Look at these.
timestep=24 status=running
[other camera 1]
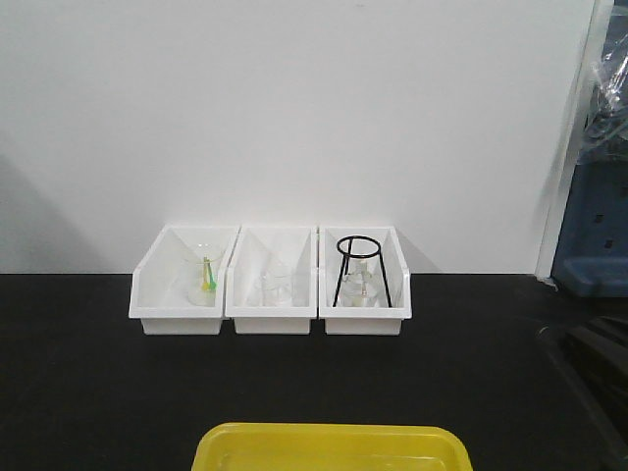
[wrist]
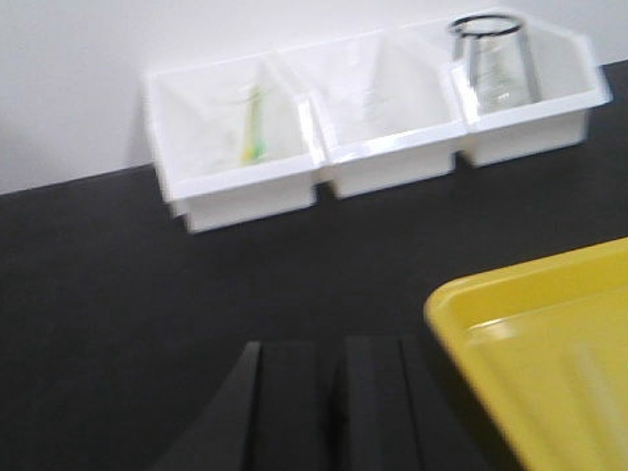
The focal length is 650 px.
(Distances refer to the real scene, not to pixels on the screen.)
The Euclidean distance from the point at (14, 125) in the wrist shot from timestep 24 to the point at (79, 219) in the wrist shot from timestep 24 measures 15.2 cm.
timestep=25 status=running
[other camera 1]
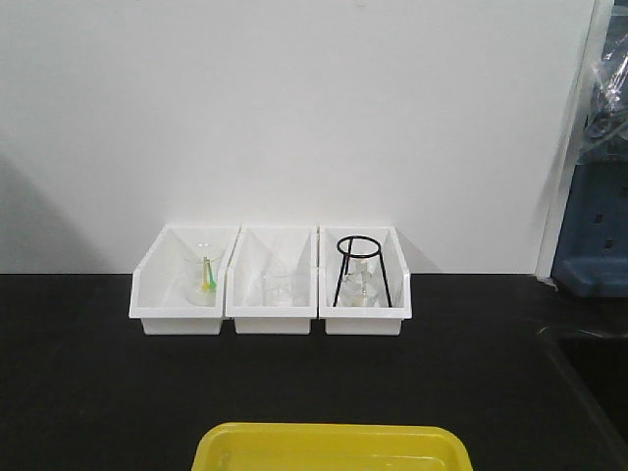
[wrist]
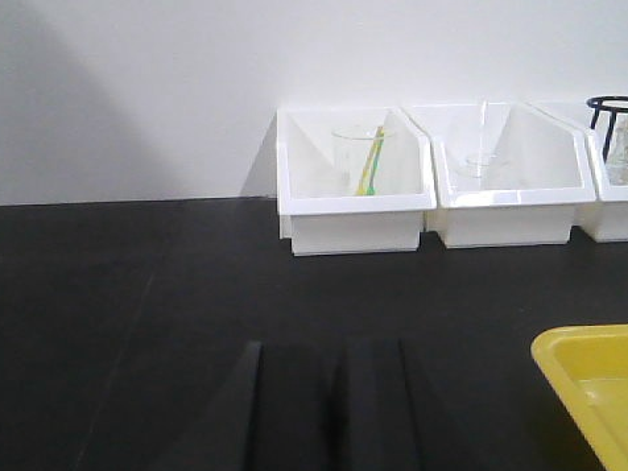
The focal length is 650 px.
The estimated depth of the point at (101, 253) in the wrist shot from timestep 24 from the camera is 66.6 cm.
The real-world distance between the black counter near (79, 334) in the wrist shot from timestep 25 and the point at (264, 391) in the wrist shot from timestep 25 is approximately 47.5 cm.
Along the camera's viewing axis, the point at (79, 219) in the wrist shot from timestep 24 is 73.2 cm out.
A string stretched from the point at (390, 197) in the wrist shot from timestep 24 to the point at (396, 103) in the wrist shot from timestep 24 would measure 17.1 cm.
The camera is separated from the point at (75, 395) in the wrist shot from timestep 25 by 45.8 cm.
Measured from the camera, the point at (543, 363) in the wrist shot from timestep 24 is 45.5 cm away.
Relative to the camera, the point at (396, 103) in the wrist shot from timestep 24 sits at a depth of 80.2 cm.
